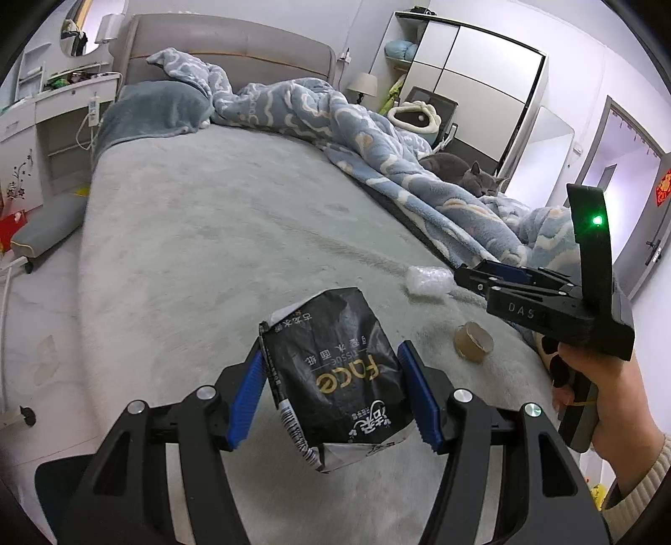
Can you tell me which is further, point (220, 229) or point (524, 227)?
point (524, 227)

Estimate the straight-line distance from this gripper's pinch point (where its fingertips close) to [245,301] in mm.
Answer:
121

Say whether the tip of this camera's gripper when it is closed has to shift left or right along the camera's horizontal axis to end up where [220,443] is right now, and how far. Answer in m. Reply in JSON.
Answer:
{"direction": "left", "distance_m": 0.032}

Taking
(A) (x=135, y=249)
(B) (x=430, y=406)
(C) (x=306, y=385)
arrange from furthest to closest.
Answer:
1. (A) (x=135, y=249)
2. (C) (x=306, y=385)
3. (B) (x=430, y=406)

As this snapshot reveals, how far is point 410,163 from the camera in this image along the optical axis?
52.8 cm

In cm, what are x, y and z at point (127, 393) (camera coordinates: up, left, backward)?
(-8.5, 15.0, -12.9)

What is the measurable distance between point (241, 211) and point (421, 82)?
2.30 metres

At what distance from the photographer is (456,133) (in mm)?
1667

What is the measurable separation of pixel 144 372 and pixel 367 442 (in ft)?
0.54

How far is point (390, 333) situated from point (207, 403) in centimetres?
20.0

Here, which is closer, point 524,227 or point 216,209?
point 216,209

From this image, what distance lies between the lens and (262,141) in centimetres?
65.6

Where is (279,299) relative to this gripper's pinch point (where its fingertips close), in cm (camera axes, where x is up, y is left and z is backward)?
(1.4, 5.0, -10.5)

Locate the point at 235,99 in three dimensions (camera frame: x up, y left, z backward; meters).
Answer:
(0.643, 0.353, -0.722)

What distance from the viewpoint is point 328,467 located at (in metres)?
0.08

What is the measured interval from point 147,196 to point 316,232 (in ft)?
0.88

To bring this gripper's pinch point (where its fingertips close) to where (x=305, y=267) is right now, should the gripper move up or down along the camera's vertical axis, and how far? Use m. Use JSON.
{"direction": "up", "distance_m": 0.046}

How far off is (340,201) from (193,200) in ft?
0.83

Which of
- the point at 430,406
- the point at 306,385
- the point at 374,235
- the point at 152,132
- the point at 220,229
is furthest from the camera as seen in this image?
the point at 152,132

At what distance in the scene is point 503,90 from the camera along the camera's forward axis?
1267 millimetres

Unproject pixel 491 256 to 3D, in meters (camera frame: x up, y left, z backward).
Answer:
(0.033, -0.246, -0.347)

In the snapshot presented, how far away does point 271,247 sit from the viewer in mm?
290

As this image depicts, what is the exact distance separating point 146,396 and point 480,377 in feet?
0.99

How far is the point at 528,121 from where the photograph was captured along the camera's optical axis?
4.218 ft

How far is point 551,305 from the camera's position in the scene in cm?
11.7

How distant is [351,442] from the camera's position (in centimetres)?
8.5

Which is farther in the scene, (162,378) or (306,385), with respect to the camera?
(162,378)
